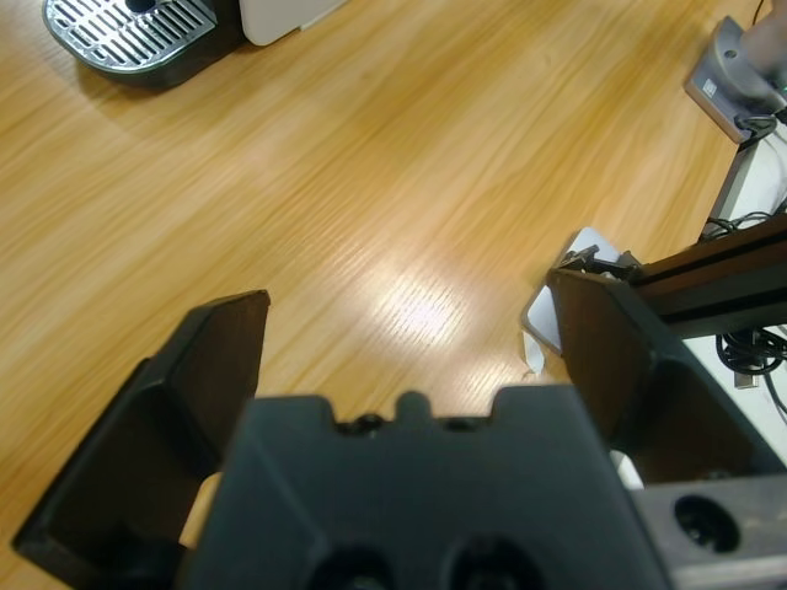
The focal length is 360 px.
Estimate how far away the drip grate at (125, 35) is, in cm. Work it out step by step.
Actual size ≈ 8.3 cm
Opposite edges: (54, 35), (202, 35)
Size in pixels = 202 − 54 = 148 px
Depth = focal length × actual size / size in pixels = 360 × 8.3 / 148 = 20.2 cm
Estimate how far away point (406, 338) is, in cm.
25.1
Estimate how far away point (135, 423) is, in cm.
6.8
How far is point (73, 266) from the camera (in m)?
0.202
